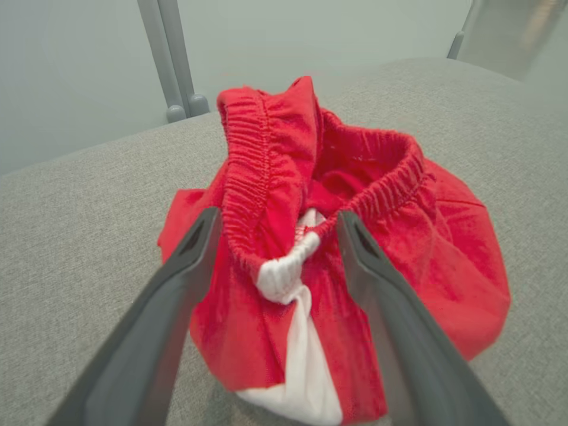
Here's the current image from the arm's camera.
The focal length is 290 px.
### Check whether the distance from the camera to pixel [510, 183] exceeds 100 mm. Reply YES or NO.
YES.

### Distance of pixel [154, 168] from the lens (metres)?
About 0.241 m.

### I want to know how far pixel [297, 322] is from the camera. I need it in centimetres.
About 10.1 cm.

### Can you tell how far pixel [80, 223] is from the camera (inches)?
About 7.7 in.

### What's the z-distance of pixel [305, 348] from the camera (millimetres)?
About 97 mm.

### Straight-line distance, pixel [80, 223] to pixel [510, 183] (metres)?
About 0.333 m.

